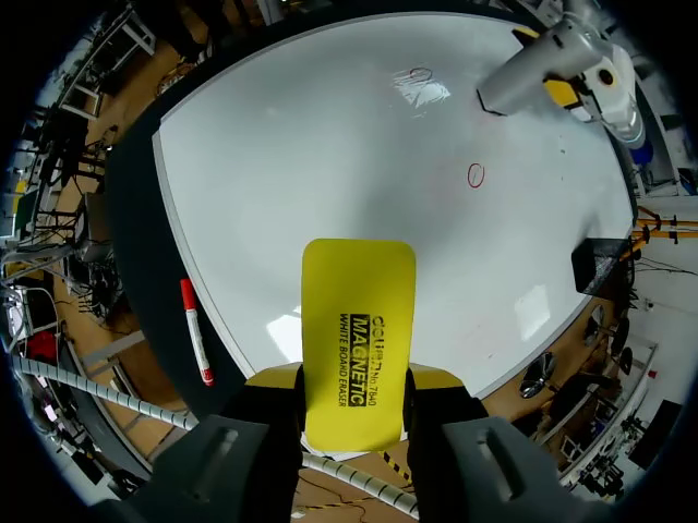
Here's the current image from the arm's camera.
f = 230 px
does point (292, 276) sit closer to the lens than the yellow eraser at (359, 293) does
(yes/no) no
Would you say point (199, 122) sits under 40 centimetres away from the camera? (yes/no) yes
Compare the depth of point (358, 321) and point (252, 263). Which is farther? point (252, 263)
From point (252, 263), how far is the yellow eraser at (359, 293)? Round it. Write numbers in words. eighteen centimetres
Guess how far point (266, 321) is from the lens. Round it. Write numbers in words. twenty-three centimetres
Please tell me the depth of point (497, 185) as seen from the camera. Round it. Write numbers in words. twenty-two centimetres
